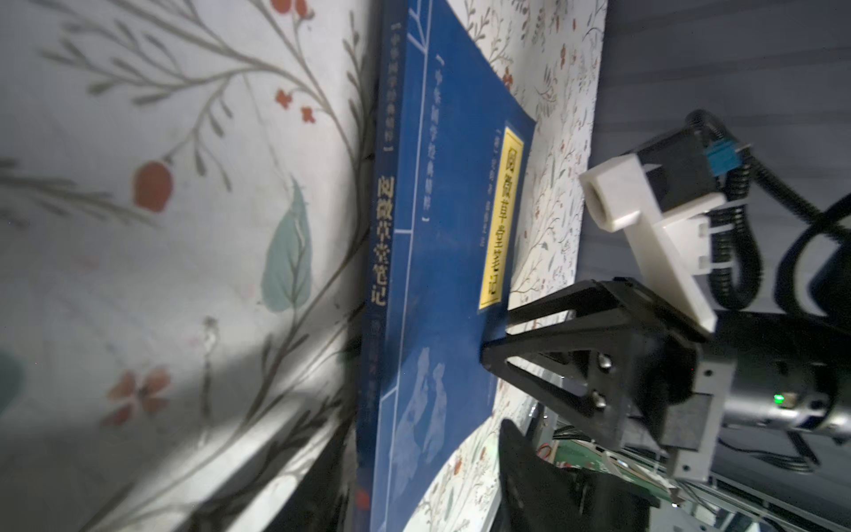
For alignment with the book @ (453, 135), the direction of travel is right.
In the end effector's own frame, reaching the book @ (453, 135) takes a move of 1.0 centimeters to the right, 7.8 centimeters up and 5.6 centimeters forward.
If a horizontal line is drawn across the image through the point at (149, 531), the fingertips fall above it.
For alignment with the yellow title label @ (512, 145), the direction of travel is right.
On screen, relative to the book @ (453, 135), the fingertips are lower.
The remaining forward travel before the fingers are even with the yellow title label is 10.9 centimeters.
